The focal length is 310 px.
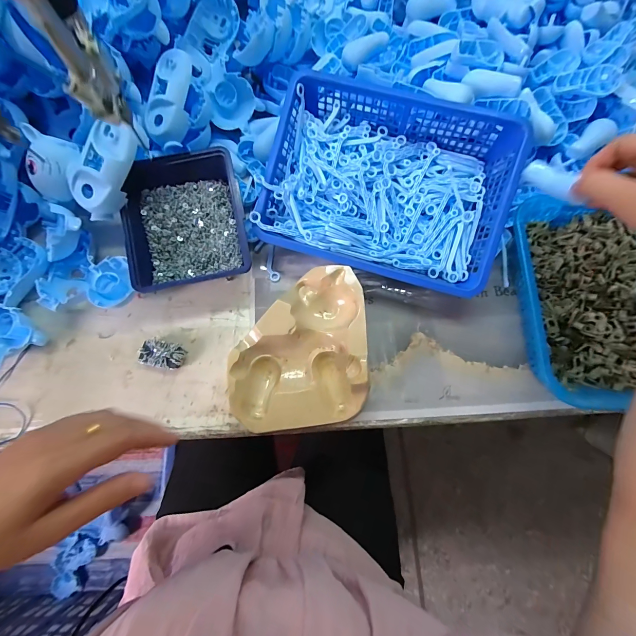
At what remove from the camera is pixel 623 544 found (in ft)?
0.749

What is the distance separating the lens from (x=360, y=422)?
0.374 meters

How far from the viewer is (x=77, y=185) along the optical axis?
1.149 feet

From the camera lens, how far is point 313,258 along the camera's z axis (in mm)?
427

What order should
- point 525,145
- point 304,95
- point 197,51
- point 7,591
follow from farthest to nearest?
point 7,591, point 197,51, point 304,95, point 525,145

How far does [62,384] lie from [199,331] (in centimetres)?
18.1

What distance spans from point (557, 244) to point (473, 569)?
100.8 centimetres

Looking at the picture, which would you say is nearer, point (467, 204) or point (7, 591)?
point (467, 204)

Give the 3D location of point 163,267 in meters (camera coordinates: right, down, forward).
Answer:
(-0.201, -0.065, 0.400)

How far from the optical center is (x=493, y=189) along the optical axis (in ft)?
1.249

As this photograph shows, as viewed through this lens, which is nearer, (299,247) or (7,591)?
(299,247)

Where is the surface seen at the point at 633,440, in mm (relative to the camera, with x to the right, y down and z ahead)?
(252, 98, 247)

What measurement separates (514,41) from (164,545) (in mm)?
777

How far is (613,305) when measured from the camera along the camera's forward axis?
0.386m

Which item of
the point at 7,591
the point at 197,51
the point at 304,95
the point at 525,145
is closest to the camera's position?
the point at 525,145

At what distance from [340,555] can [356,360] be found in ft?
0.797

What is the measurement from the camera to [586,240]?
15.67 inches

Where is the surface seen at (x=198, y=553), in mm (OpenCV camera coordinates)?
(-145, 286, 374)

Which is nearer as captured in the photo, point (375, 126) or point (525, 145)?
point (525, 145)

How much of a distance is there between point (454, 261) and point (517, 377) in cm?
16.6

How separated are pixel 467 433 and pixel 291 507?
0.825 meters

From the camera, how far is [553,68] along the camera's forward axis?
0.393 meters

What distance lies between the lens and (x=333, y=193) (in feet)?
1.308
